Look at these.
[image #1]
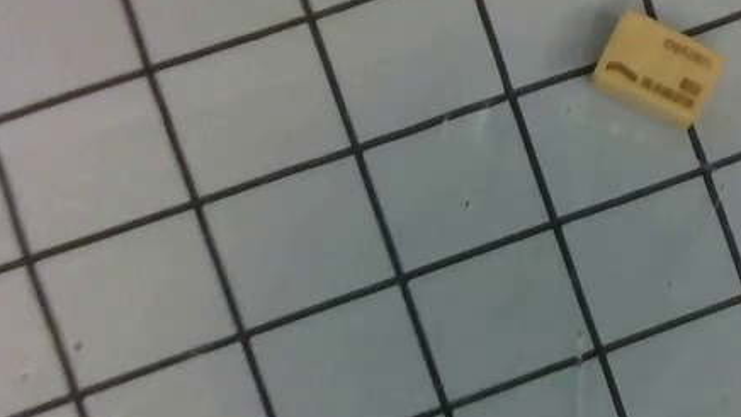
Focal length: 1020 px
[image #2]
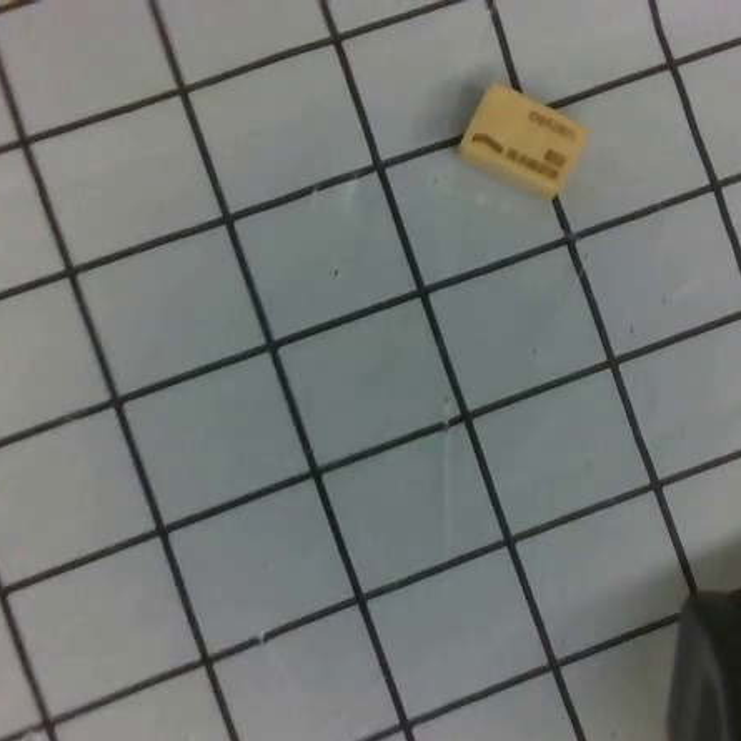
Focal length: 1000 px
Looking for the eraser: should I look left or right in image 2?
right
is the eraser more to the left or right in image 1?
right
